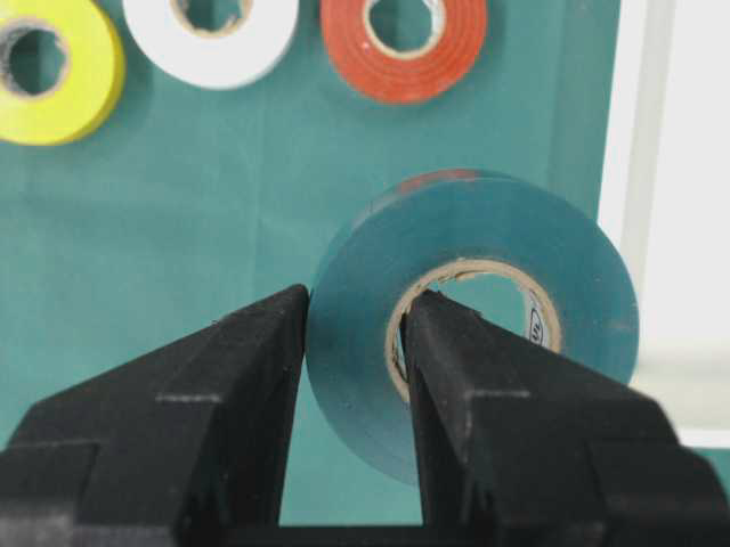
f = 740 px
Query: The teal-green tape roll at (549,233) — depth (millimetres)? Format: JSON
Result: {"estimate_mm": 147}
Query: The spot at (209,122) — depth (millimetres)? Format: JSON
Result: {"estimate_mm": 346}
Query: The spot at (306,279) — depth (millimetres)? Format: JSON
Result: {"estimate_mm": 359}
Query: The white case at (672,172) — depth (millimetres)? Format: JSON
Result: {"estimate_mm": 359}
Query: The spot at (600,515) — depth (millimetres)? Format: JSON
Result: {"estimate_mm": 74}
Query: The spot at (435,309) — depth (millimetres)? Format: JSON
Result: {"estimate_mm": 134}
